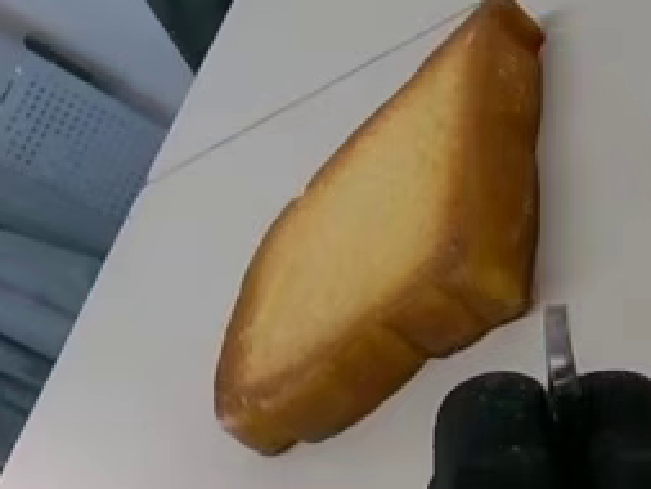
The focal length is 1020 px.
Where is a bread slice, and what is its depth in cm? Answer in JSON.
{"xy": [397, 261], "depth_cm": 26.2}
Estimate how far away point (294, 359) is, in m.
0.29
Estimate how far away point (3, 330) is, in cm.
134.2
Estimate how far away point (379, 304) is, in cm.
25.9
